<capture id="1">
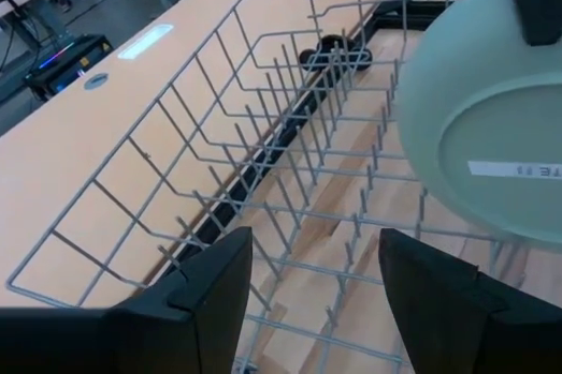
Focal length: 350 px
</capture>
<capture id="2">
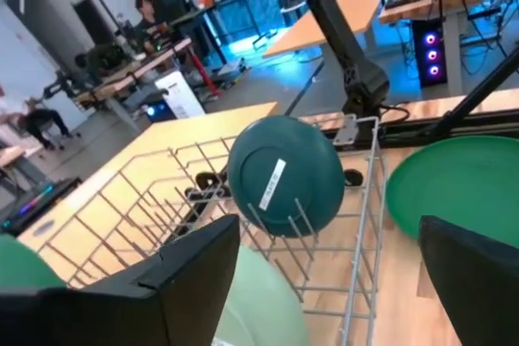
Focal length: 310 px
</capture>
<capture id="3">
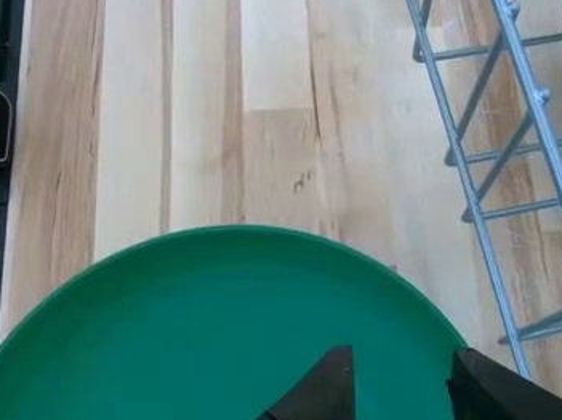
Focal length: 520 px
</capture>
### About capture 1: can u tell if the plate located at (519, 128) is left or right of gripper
right

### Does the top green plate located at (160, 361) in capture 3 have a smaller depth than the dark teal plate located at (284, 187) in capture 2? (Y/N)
Y

